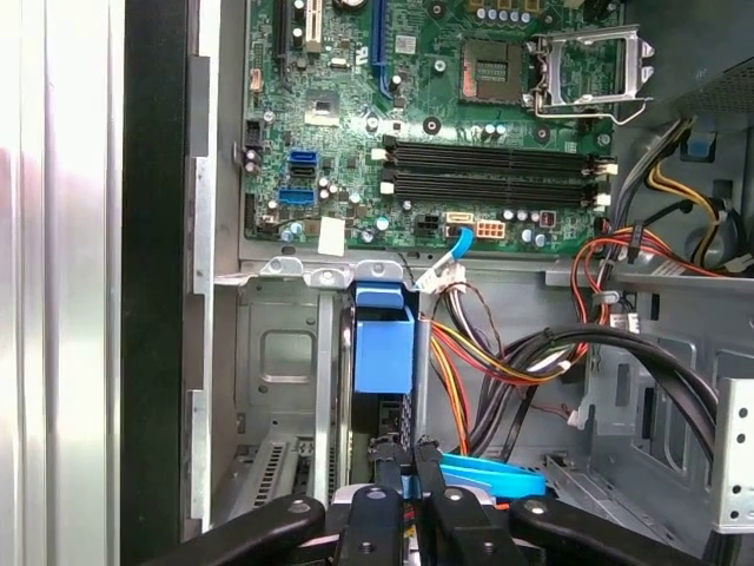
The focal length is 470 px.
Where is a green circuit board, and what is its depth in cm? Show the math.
Location: (323, 103)
Edge pixels: (245, 118), (610, 128)
Size in pixels = √((610 - 245)² + (128 - 118)²) = 365 px
Actual size ≈ 24.7 cm
Depth = focal length × actual size / size in pixels = 470 × 24.7 / 365 = 31.8 cm
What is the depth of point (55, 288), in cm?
31.2
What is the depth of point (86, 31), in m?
0.305
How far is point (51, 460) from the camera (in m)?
0.317
